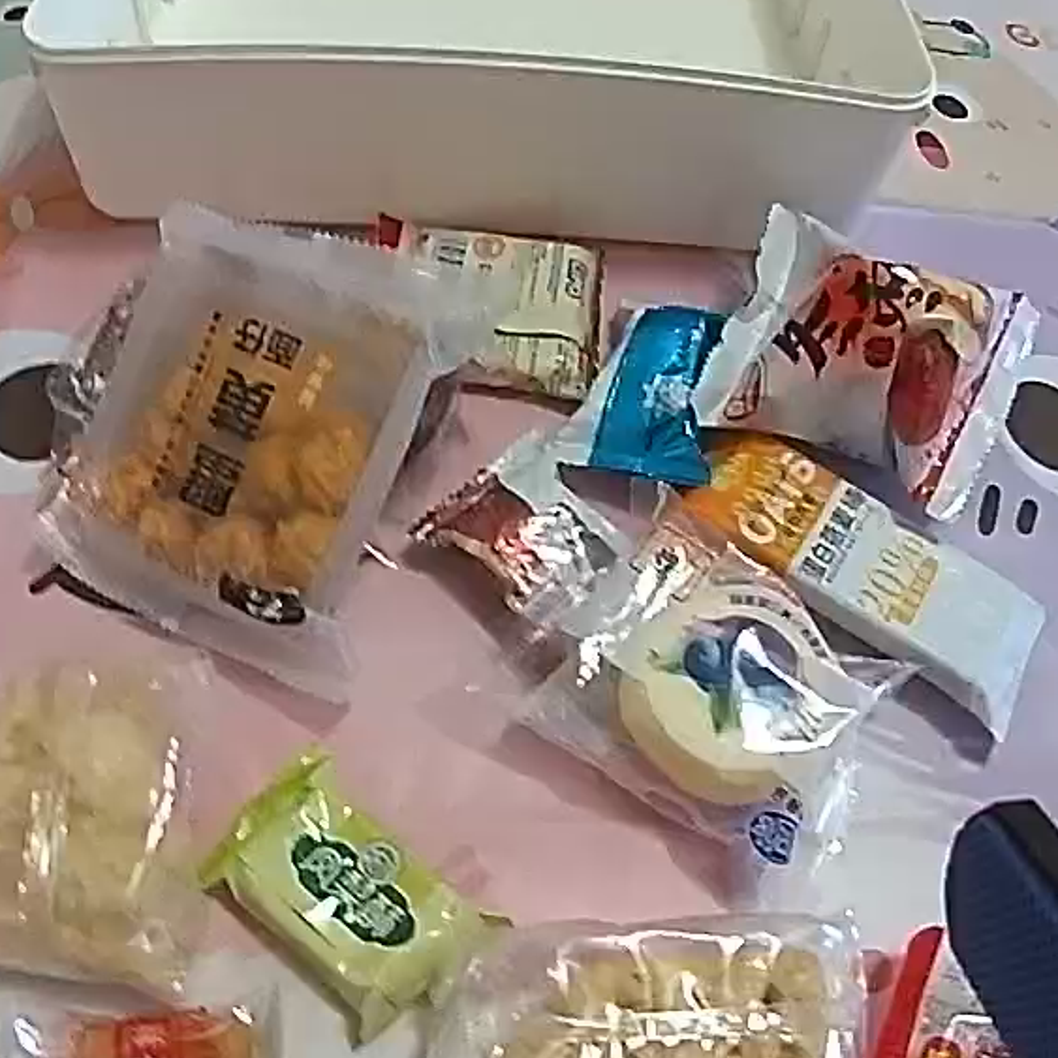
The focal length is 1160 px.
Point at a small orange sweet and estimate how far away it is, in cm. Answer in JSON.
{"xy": [140, 1057], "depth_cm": 24.3}
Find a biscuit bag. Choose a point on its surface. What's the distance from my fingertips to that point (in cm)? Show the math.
Where the fingertips would meet: pixel (445, 785), depth ~ 13.1 cm
Biscuit bag: pixel (233, 451), depth ~ 30.2 cm
Ahead = object depth - fingertip depth = 30.2 - 13.1 = 17.1 cm
Right of the fingertips ~ -5.6 cm
Down from the fingertips ~ -4.3 cm
Total distance = sqrt(ahead**2 + right**2 + down**2) = sqrt(17.1**2 + (-5.6)**2 + (-4.3)**2) = 18.5 cm
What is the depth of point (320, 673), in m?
0.306
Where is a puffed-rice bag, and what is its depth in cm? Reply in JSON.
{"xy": [637, 1043], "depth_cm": 24.1}
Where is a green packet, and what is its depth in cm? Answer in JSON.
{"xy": [356, 893], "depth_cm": 27.3}
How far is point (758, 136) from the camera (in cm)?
36.3
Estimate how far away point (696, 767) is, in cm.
27.7
